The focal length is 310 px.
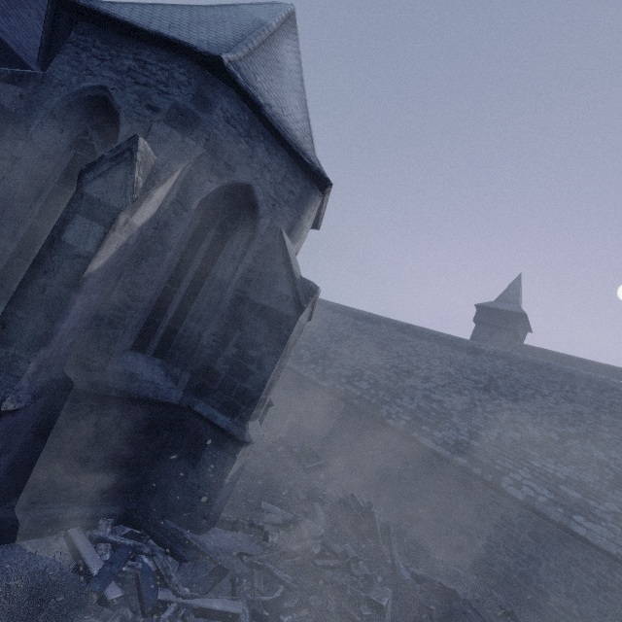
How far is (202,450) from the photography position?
560 cm

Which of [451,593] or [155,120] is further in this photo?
[451,593]

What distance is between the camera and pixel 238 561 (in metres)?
5.84

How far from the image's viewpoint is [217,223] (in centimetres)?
592

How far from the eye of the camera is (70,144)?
16.6ft

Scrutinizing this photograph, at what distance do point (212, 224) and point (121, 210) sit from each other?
2.31m

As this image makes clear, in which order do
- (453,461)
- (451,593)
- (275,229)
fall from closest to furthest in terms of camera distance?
(275,229)
(451,593)
(453,461)

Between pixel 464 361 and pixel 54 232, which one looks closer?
pixel 54 232

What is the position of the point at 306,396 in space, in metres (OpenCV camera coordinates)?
(-0.24, 4.69, 17.16)

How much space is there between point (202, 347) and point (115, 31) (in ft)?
17.4

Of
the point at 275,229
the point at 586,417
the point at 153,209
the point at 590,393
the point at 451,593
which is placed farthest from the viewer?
the point at 590,393

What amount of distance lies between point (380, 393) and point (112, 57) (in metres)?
14.8

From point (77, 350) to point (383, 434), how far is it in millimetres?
12268

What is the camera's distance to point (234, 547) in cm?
540

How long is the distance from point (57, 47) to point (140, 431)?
24.7 ft

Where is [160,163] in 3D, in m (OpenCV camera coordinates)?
(-2.07, -2.03, 4.29)

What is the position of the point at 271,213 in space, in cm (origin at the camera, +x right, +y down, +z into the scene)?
(-78, -193, 616)

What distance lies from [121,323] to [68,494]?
2.79 meters

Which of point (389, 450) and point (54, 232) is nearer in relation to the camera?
point (54, 232)

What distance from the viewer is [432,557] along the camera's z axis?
9.47m

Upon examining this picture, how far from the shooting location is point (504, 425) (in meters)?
12.7

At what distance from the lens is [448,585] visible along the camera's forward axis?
7.63 metres

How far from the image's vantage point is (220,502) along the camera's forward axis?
5578mm
